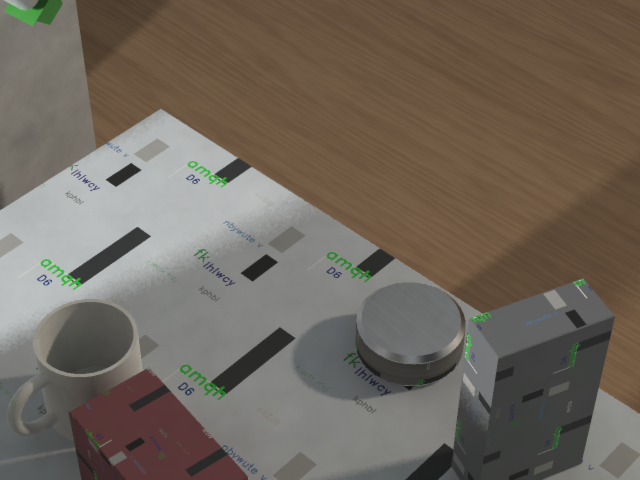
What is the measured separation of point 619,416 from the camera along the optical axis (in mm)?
1068

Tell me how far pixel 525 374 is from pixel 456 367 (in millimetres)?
183

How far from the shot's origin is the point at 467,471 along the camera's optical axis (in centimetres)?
100.5

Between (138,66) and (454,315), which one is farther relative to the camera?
(138,66)

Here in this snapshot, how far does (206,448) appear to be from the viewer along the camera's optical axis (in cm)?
94.6

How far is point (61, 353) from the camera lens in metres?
1.07

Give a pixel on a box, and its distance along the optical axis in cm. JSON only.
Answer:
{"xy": [531, 385], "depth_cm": 93.3}

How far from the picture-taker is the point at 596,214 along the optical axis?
2.43m

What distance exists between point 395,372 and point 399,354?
0.057ft

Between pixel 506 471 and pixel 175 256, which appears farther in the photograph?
pixel 175 256

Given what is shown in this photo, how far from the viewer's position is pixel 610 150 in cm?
254.5

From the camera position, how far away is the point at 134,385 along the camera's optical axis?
3.229 ft

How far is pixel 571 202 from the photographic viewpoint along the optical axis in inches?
96.34

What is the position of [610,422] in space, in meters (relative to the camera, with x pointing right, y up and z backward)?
(0.220, -0.138, -1.064)

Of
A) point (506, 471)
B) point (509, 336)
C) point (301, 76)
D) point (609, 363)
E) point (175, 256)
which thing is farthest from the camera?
point (301, 76)

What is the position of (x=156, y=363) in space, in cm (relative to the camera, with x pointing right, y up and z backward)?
(-12.8, -9.7, -110.2)

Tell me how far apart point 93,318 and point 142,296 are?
100mm

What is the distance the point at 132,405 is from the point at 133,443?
0.03 m

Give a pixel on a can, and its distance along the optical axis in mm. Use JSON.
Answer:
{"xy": [410, 333], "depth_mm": 1080}
